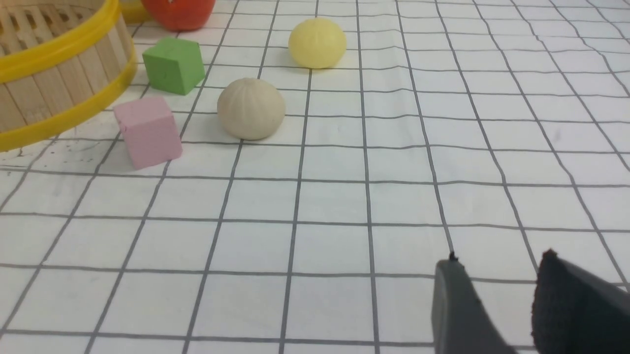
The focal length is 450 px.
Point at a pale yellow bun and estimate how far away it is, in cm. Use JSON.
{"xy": [316, 43], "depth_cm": 40.8}
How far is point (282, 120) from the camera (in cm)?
35.0
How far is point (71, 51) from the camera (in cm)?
33.5
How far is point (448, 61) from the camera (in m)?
0.444
